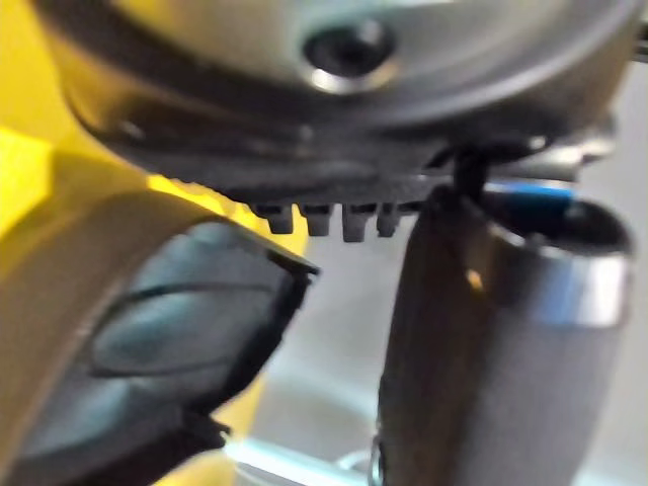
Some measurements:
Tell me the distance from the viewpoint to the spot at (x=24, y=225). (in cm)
8.1
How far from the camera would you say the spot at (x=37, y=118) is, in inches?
3.0
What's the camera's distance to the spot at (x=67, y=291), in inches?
3.0
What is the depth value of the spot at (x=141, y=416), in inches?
4.3
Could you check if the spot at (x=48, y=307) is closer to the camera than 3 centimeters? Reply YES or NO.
NO
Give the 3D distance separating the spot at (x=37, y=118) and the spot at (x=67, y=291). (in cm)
4.6
